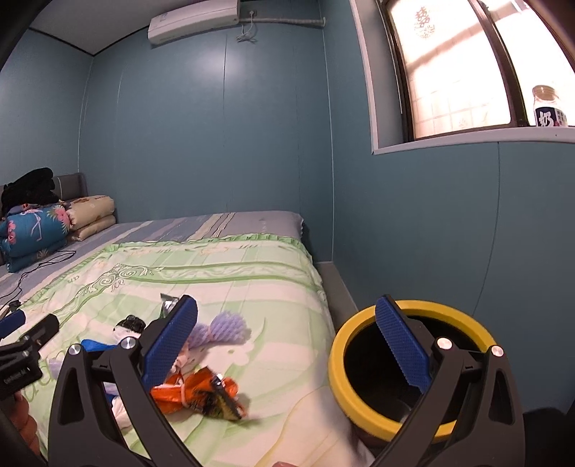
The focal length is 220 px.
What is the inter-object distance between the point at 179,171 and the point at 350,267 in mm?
1535

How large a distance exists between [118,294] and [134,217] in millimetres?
1657

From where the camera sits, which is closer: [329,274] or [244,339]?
[244,339]

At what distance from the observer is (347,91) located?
43.22 inches

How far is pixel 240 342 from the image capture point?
313mm

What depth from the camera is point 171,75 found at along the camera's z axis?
1418 millimetres

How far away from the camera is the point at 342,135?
1338mm

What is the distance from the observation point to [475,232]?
0.345 metres

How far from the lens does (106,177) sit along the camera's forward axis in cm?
162.2

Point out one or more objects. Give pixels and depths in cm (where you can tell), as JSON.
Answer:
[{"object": "yellow-rimmed black bin", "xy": [375, 371]}, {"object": "orange snack packet", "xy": [196, 393], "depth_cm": 16.9}, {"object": "jar", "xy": [548, 106]}]

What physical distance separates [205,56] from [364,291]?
2.211 metres

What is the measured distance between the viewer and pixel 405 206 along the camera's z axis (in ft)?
2.168

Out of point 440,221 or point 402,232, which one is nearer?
point 440,221

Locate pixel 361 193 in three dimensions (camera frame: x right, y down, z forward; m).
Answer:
(0.390, -0.209, 1.109)

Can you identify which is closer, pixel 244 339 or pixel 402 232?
pixel 244 339

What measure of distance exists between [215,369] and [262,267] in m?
0.340

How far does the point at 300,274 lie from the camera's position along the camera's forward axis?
22.54 inches

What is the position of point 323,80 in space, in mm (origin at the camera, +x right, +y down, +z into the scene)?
(301, -1256, 1483)
